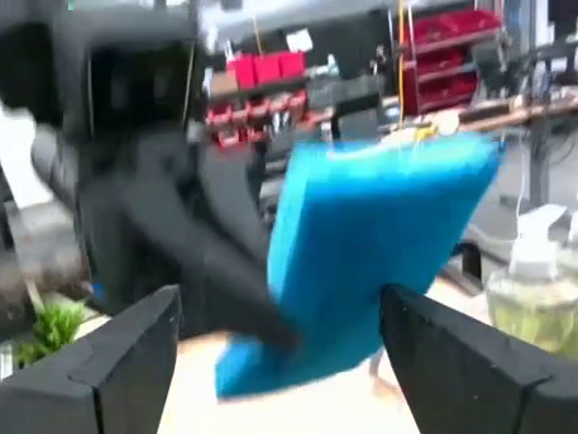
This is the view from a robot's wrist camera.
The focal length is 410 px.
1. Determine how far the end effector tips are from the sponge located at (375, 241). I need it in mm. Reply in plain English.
My estimate: 30mm.
